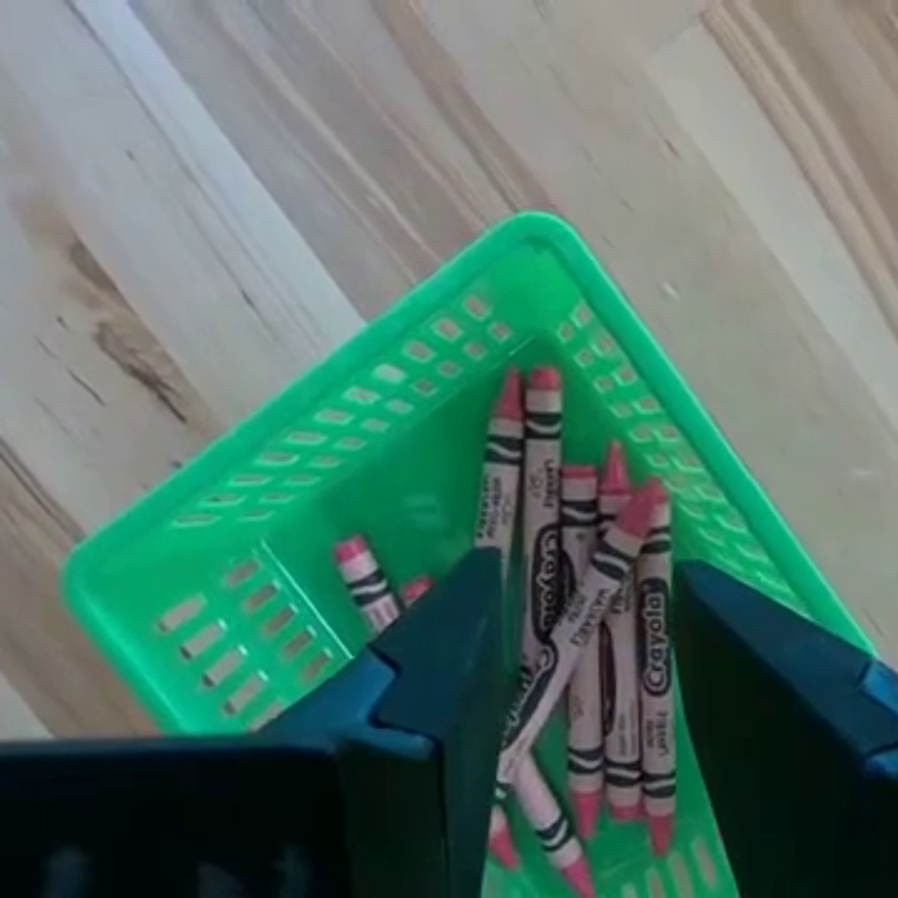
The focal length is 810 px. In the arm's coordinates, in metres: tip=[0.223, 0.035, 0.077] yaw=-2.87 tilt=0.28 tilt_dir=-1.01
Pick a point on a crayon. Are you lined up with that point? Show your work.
Crayon: at (579, 482)
Spot straight below the gripper: (607, 500)
Gap right in the image ~ -0.006 m
Gap up in the image ~ 0.004 m
Image right, in the arm's axes = (cos(yaw), sin(yaw)) = (cos(-2.87), sin(-2.87)) = (-0.963, -0.268)
Image up, in the arm's axes = (-sin(yaw), cos(yaw)) = (0.268, -0.963)
Move = gap right * image right + gap up * image up = -0.006 * (-0.963, -0.268) + 0.004 * (0.268, -0.963) = (0.007, -0.002) m
Goal = tip + move = (0.223, 0.035) + (0.007, -0.002) = (0.230, 0.033) m
Length of the move = sqrt(0.007**2 + (-0.002)**2) = 0.007 m
Lined up (within 0.02 m)? 0.007 < 0.02, so yes
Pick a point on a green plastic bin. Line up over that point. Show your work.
Green plastic bin: at (208, 599)
Spot straight below the gripper: (607, 500)
Gap right in the image ~ -0.084 m
Gap up in the image ~ -0.020 m
Image right, in the arm's axes = (cos(yaw), sin(yaw)) = (cos(-2.87), sin(-2.87)) = (-0.963, -0.268)
Image up, in the arm's axes = (-sin(yaw), cos(yaw)) = (0.268, -0.963)
Move = gap right * image right + gap up * image up = -0.084 * (-0.963, -0.268) + (-0.020) * (0.268, -0.963) = (0.076, 0.042) m
Goal = tip + move = (0.223, 0.035) + (0.076, 0.042) = (0.299, 0.077) m
Length of the move = sqrt(0.076**2 + 0.042**2) = 0.087 m
Lined up to begin with (within 0.02 m)? 0.087 >= 0.02, so no
